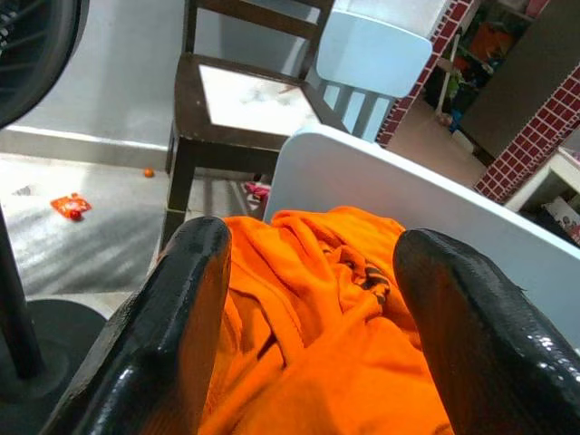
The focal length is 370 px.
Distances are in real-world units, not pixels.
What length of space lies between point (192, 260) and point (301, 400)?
0.423 ft

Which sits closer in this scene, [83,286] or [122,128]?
[83,286]

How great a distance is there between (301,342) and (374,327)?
0.174ft

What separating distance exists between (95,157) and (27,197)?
0.212 m

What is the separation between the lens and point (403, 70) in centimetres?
111.5

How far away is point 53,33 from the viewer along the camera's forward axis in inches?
9.60

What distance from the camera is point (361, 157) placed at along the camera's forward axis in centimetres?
36.2

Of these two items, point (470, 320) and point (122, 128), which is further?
point (122, 128)

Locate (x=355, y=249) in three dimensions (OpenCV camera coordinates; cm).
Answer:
(4.9, 2.6, 28.2)

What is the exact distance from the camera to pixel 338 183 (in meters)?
0.377

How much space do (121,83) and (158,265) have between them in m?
1.066

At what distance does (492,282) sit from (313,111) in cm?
87.5

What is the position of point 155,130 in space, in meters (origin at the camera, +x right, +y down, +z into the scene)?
(-0.410, -0.255, 1.104)

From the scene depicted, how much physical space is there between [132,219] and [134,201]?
0.072 metres

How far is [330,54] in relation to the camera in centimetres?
104.0

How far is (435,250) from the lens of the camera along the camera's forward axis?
84 mm

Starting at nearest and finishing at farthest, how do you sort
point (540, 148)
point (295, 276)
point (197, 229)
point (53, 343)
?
point (197, 229), point (295, 276), point (53, 343), point (540, 148)

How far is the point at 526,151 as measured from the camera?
1.729 meters

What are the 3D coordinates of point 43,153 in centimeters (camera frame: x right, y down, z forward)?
(-70.2, -17.6, 103.9)

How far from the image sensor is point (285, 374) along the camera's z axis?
18.1 centimetres

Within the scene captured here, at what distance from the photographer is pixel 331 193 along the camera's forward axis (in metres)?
0.382

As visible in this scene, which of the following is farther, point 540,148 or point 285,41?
point 540,148

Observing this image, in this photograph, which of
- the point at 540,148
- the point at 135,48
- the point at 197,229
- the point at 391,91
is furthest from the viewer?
the point at 540,148
